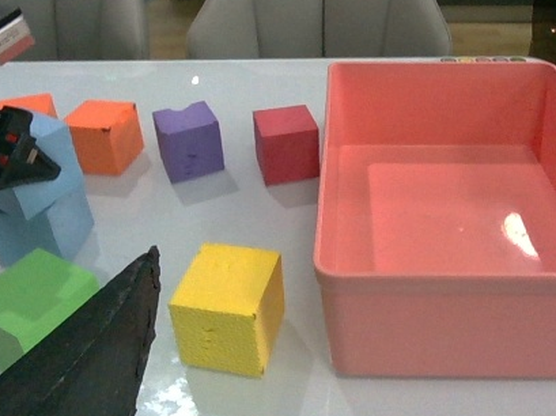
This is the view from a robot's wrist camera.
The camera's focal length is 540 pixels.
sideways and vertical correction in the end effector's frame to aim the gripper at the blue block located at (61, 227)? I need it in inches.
Left 8.9 in; down 8.9 in
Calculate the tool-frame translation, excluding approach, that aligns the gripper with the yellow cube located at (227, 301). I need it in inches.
Left 2.6 in; down 7.8 in
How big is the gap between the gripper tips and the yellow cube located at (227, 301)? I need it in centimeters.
27.2 cm
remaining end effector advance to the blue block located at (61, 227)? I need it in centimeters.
28.4 cm
